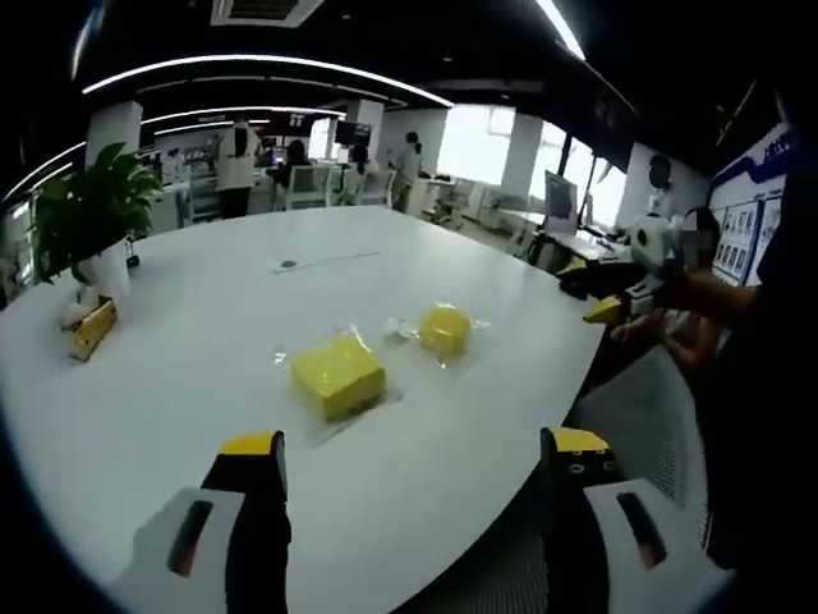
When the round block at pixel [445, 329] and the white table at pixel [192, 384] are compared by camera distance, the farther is the round block.
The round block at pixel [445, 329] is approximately 0.079 m in width.
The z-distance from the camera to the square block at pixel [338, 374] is 0.270 m.
